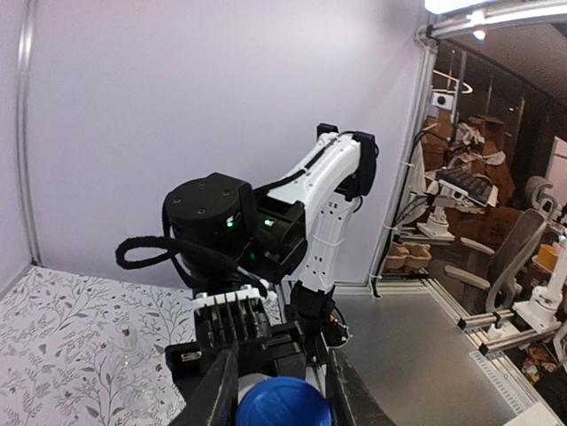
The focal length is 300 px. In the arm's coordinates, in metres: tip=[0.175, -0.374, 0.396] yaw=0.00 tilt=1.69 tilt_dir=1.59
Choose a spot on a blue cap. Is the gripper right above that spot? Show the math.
Blue cap: at (283, 404)
Where the gripper would land: below the picture
Error right in the picture ≈ -0.001 m
Error up in the picture ≈ -0.027 m (as if seen from straight overhead; perspective puts the point's pixel above the landing spot)
Picture right, in the arm's axes = (cos(yaw), sin(yaw)) = (cos(0.00), sin(0.00)) = (1.000, 0.000)
Picture up, in the arm's axes = (-sin(yaw), cos(yaw)) = (0.000, 1.000)
Move = error right · picture right + error up · picture up = -0.001 · (1.000, 0.000) + (-0.027) · (0.000, 1.000) = (-0.001, -0.027) m
New position = tip + move = (0.175, -0.374) + (-0.001, -0.027) = (0.174, -0.401) m
Distance to move = √((-0.001)² + (-0.027)²) = 0.027 m
Lined up (within 0.02 m)? 0.027 ≥ 0.02, so no
